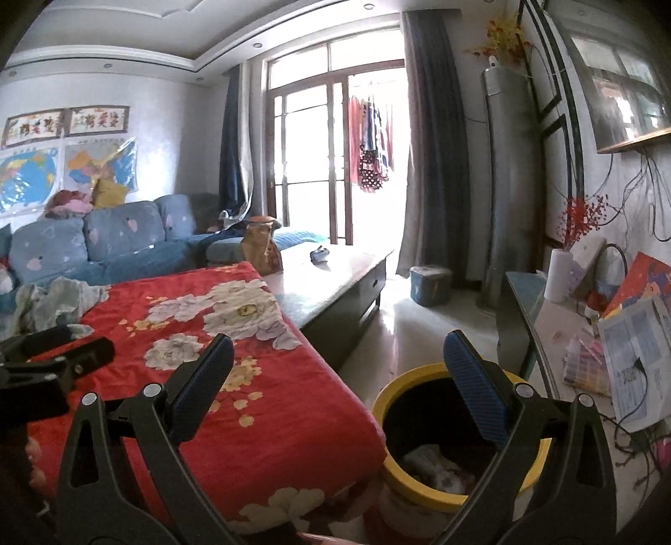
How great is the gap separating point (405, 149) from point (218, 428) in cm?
292.8

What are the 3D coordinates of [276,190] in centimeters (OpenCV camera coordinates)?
(-69.5, -90.1, 290.8)

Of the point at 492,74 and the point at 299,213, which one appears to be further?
the point at 299,213

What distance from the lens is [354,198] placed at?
2661mm

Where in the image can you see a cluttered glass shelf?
(545, 319)

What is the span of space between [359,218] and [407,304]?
128.0 centimetres

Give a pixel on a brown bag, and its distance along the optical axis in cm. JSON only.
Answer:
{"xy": [259, 247], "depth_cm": 118.0}

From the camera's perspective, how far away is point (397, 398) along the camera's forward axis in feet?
1.110

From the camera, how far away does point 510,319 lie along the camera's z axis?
883 mm

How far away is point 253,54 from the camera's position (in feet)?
7.317

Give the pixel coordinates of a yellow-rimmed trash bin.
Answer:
[423,499]

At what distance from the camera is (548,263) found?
4.215ft

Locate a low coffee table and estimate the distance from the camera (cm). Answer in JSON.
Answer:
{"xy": [335, 285], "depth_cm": 108.8}

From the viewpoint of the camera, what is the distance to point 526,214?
1373mm

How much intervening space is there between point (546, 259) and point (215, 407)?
191.5cm

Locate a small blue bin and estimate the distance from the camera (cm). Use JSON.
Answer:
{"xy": [430, 285], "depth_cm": 175.3}

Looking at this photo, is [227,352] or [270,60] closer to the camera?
[227,352]

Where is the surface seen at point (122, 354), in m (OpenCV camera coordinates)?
(-0.351, 0.145, 0.297)

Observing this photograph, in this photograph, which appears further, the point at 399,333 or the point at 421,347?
the point at 399,333

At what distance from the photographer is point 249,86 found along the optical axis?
8.264ft

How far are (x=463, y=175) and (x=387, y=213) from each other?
48.10 inches

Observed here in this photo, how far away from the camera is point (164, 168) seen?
8.541ft
